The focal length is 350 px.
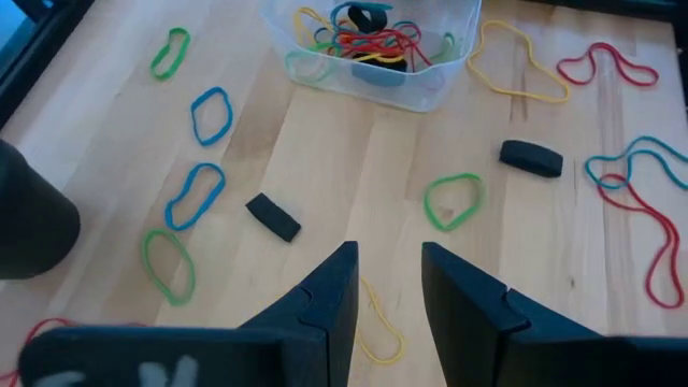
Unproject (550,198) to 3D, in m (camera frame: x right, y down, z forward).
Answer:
(0.198, 0.001, 0.336)

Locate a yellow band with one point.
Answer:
(378,324)

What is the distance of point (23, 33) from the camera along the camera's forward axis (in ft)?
1.339

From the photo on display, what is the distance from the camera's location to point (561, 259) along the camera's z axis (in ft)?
1.027

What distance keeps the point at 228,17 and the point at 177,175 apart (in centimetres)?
21.7

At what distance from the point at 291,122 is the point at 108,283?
0.228 m

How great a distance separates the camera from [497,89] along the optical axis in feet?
1.260

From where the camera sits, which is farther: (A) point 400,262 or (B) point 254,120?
(B) point 254,120

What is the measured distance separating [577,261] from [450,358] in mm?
298

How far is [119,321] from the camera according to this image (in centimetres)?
29.3

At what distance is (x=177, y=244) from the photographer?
31.8cm

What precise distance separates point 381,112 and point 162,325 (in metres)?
0.289

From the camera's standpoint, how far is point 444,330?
83 mm

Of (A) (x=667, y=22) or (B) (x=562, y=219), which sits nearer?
(B) (x=562, y=219)

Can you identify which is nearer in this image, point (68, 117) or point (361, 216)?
point (361, 216)

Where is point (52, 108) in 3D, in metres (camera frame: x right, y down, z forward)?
(-0.322, -0.097, 0.376)

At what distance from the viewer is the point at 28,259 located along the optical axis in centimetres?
27.8

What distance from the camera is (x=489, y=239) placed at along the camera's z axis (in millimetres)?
321
